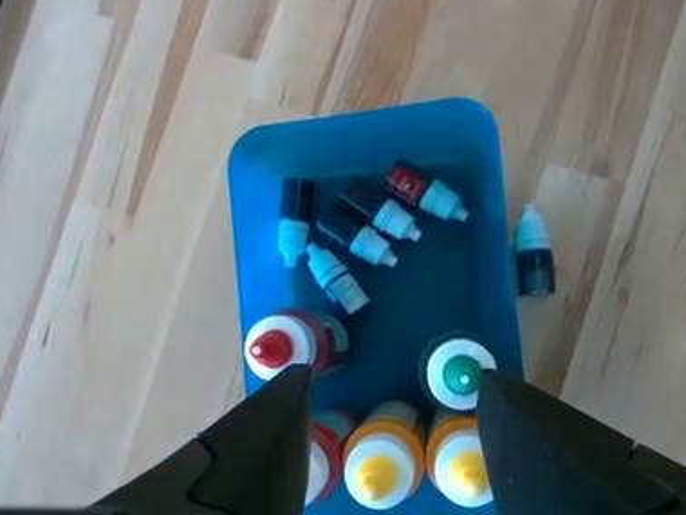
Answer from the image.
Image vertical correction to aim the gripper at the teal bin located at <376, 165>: Up
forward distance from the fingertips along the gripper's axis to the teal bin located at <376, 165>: 22.8cm
